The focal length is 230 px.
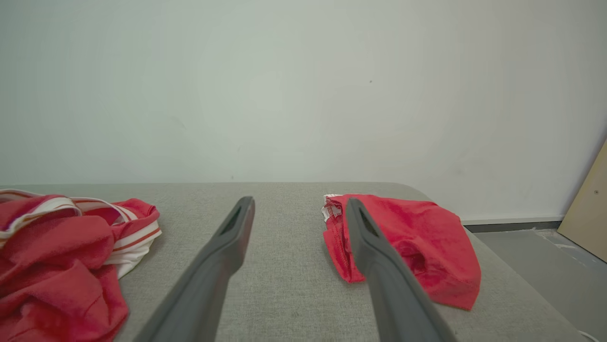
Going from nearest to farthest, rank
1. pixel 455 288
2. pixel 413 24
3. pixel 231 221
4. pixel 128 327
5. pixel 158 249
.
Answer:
1. pixel 231 221
2. pixel 128 327
3. pixel 455 288
4. pixel 158 249
5. pixel 413 24

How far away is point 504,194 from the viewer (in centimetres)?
84.2

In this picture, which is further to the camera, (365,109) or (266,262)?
(365,109)

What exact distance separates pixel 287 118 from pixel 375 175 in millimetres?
340

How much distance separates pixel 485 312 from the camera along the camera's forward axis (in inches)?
8.71

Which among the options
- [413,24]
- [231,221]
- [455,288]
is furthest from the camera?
[413,24]

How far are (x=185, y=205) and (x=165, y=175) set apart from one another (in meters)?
0.419

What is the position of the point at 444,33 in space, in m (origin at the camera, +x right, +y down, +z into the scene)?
(0.386, -0.374, 0.619)

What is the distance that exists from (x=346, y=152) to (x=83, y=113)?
758 mm

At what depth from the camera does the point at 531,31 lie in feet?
2.075

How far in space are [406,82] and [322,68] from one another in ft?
0.807

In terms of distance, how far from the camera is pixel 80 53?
0.567 meters

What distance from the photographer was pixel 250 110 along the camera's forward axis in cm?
65.5

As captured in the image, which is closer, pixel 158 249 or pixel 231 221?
pixel 231 221

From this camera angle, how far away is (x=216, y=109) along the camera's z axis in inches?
25.41

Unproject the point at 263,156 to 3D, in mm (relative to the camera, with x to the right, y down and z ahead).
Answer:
(-118, -45, 712)

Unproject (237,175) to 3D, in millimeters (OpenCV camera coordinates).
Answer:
(-204, 14, 730)

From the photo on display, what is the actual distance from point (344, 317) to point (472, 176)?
32.11 inches

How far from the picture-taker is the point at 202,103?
2.088 feet

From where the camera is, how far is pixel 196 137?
0.671 metres

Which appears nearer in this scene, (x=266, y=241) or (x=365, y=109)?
(x=266, y=241)

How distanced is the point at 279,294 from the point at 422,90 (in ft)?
2.231

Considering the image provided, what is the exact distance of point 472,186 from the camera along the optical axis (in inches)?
32.16
